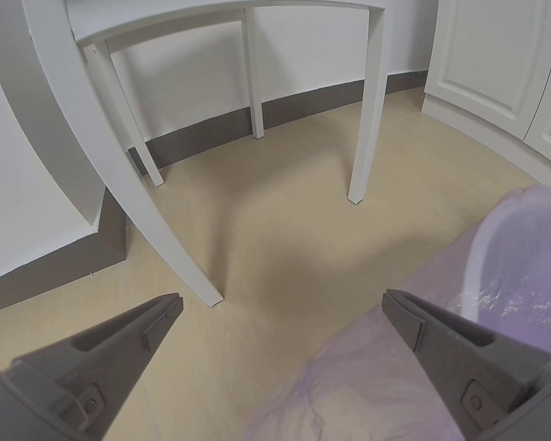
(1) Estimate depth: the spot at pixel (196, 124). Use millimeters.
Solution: The camera sees the spot at pixel (196, 124) at a depth of 554 mm.
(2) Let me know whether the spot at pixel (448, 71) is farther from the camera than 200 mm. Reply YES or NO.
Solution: YES
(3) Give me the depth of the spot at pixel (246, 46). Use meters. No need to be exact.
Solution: The distance between the lens and the spot at pixel (246, 46) is 0.43 m.
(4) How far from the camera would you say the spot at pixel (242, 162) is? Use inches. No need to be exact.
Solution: The spot at pixel (242, 162) sits 22 in from the camera.
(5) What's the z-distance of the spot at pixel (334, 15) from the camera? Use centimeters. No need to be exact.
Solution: The distance between the lens and the spot at pixel (334, 15) is 49 cm.
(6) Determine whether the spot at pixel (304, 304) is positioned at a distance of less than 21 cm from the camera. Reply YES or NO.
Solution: NO
